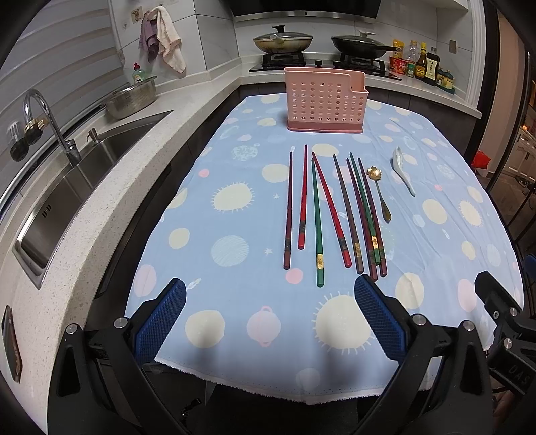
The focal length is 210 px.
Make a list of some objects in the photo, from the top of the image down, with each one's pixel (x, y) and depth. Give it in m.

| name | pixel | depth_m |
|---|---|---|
| pink plastic basket | [319, 99] | 0.378 |
| stainless steel pot | [123, 103] | 0.568 |
| white spoon | [397, 156] | 0.349 |
| gold spoon | [373, 173] | 0.314 |
| red chopstick | [287, 249] | 0.246 |
| brown chopstick | [356, 250] | 0.233 |
| red chopstick | [345, 252] | 0.233 |
| brown chopstick | [372, 265] | 0.217 |
| brown chopstick | [383, 269] | 0.212 |
| green chopstick | [320, 271] | 0.222 |

